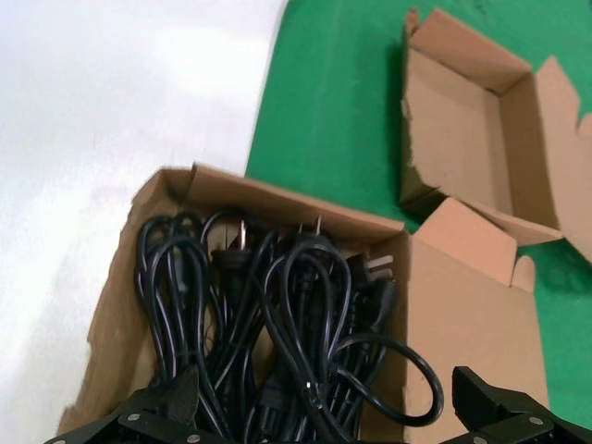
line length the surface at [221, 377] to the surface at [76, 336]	10.0 cm
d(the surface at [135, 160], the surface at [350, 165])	20.2 cm
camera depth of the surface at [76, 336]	23.6 cm
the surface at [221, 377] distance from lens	23.8 cm
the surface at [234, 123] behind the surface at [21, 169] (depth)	8.2 cm
